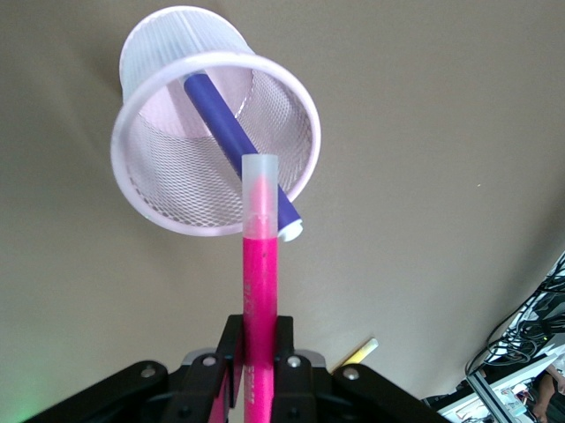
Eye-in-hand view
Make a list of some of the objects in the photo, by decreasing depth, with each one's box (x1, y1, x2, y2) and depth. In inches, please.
yellow marker: [331, 338, 379, 373]; 24.1 in
white mesh pen holder: [111, 6, 320, 236]; 7.7 in
blue marker: [184, 73, 303, 241]; 6.8 in

